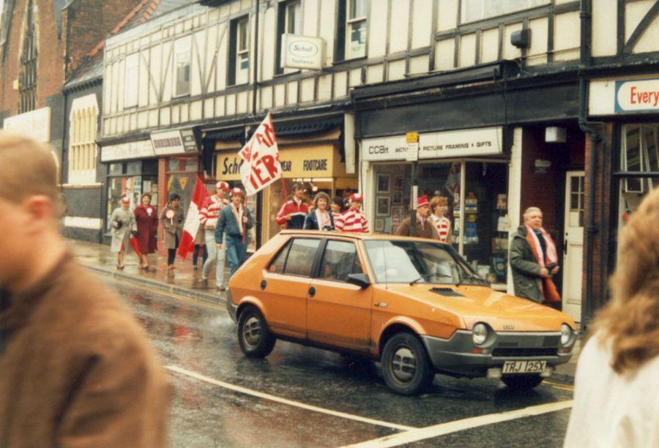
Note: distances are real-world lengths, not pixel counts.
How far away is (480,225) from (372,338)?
307 inches

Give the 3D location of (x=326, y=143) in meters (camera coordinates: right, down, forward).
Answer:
(-0.07, -1.77, 20.39)

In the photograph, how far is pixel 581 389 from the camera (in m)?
2.54

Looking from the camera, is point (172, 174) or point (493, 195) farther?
point (172, 174)

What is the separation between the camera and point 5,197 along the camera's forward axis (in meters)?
2.00

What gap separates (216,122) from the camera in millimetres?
24984

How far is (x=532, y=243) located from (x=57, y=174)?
9263 mm

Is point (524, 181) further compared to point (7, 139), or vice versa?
point (524, 181)

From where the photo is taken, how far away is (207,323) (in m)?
13.8

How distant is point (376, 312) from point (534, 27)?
7.48 meters

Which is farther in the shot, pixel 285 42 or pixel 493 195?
pixel 285 42

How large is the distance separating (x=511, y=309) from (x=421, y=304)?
3.00 feet

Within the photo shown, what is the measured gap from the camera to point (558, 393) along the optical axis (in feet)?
30.9

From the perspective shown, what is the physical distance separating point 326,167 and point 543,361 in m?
11.9

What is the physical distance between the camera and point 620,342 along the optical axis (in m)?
2.35

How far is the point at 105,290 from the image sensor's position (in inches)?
82.4

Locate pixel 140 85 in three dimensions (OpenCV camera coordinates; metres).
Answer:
(-6.20, -4.55, 30.47)

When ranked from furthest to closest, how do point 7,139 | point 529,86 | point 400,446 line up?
point 529,86 > point 400,446 > point 7,139

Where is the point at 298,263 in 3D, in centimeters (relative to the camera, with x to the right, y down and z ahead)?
(-35, 44, 1045)

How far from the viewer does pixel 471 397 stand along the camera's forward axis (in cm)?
898

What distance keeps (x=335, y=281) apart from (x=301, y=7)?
12.8 metres

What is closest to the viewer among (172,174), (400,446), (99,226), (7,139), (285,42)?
(7,139)

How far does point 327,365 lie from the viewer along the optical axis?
1061 centimetres
